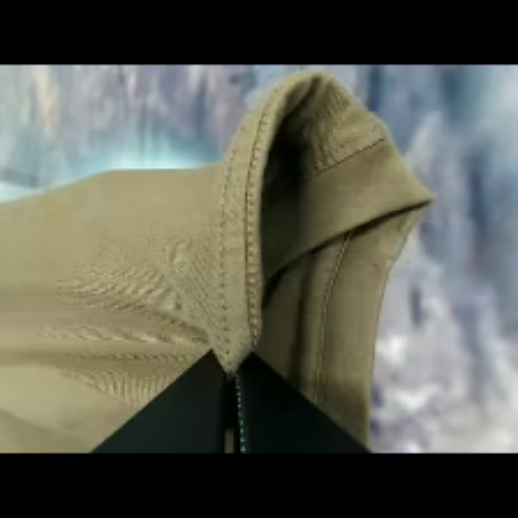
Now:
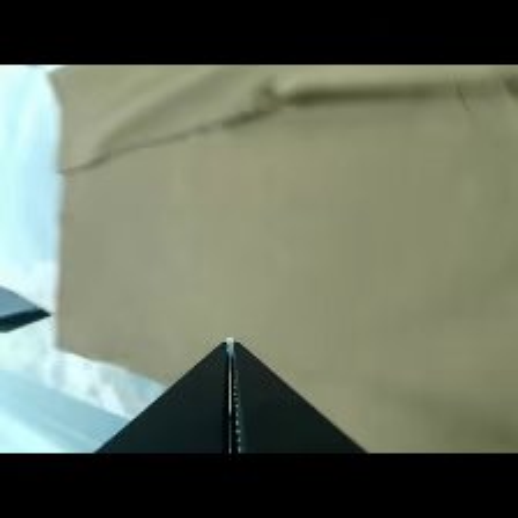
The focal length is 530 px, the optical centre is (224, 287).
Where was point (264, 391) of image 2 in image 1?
on the gripper
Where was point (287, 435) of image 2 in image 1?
on the gripper
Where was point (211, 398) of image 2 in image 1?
on the gripper
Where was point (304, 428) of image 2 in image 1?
on the gripper
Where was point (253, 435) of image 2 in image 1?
on the gripper
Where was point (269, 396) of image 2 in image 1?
on the gripper
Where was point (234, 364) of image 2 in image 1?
on the gripper
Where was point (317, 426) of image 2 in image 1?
on the gripper
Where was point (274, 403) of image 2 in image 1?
on the gripper
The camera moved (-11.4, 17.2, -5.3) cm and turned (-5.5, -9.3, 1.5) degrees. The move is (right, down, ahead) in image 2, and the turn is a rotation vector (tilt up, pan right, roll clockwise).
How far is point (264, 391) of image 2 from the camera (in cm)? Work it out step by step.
Same point in image 1: it moves with the camera, so can't triangulate
Depth by eye ≈ 13.0 cm
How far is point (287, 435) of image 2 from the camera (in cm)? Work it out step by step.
Same point in image 1: it moves with the camera, so can't triangulate
Depth by eye ≈ 10.9 cm
